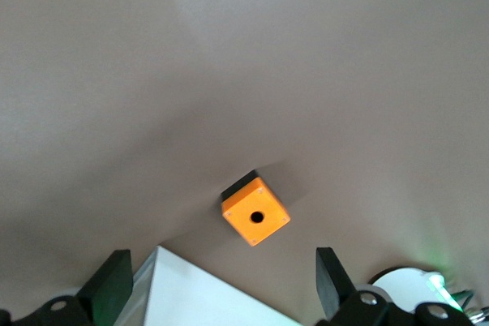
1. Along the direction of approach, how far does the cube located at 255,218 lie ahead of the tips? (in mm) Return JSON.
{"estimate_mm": 307}
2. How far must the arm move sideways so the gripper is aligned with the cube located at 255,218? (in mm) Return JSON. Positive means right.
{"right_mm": 30}
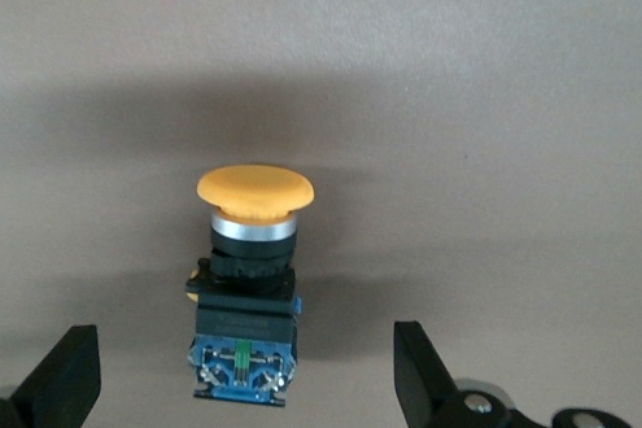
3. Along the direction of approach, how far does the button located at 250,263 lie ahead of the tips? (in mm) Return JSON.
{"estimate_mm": 9}
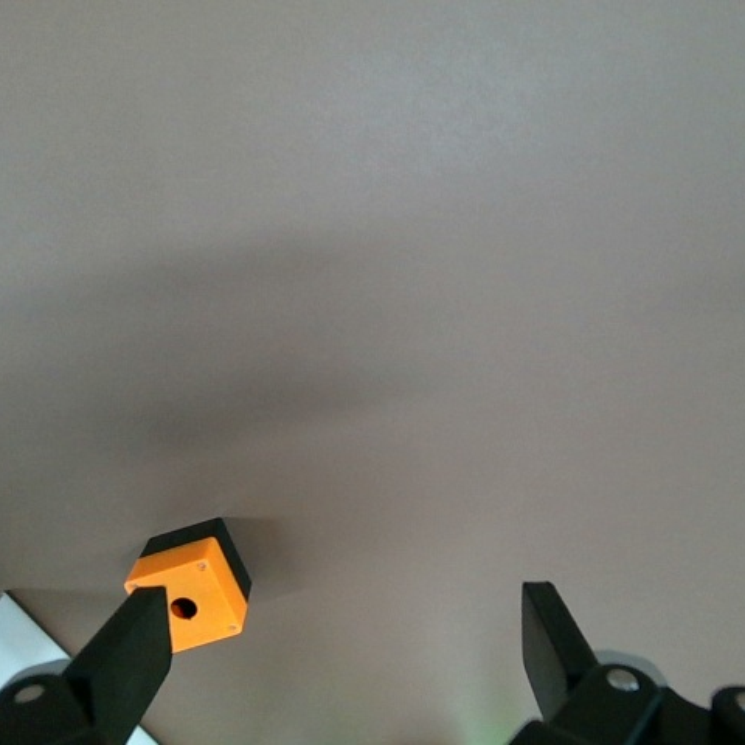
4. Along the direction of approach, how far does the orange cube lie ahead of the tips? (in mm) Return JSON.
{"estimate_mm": 305}
